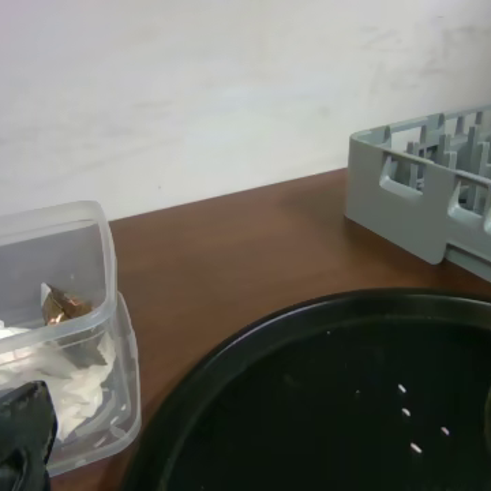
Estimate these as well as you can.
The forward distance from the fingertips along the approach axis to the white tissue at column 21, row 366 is 11.2 centimeters.
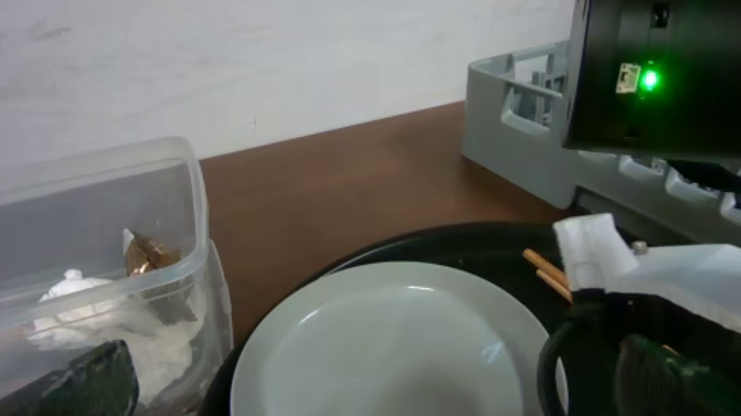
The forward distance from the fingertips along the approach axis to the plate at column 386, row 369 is 15.5 centimeters.
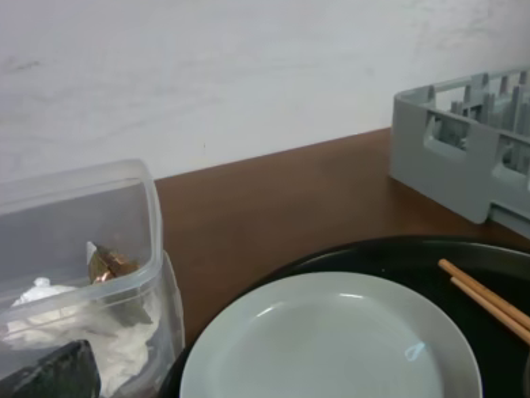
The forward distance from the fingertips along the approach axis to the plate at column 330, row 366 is 15.5 centimeters.
